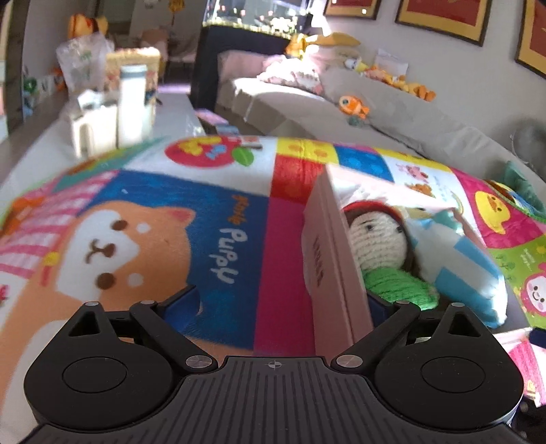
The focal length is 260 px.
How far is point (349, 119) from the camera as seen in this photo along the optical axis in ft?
4.05

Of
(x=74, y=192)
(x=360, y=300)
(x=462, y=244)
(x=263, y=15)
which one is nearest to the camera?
(x=360, y=300)

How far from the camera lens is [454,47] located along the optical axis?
0.92 m

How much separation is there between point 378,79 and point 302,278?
161.4cm

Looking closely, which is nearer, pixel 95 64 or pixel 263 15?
pixel 95 64

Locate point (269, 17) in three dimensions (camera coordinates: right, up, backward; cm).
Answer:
(-4.3, 190.2, -177.7)

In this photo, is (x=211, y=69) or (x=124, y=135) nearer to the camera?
(x=124, y=135)

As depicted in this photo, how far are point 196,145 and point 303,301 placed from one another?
276 millimetres

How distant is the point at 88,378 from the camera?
0.04 metres

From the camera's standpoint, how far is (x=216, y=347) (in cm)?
14.6

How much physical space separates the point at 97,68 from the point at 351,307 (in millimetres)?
892

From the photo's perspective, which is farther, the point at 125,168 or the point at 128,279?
the point at 125,168

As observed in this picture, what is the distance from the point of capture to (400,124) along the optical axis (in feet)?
3.84

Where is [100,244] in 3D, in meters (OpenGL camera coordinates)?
(-0.147, -0.016, -0.179)

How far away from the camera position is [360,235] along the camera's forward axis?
0.18 metres

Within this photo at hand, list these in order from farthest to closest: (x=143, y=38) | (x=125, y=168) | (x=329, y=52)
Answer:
(x=143, y=38), (x=329, y=52), (x=125, y=168)

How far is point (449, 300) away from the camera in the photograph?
14.0 cm

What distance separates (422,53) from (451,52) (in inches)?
8.41

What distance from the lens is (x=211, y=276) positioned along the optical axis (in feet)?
0.62

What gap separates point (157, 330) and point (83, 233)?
177 mm

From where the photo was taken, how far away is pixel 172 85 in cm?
283.1

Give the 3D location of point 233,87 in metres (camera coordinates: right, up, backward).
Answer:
(-0.273, 0.927, -1.544)

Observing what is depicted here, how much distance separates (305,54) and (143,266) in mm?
2147
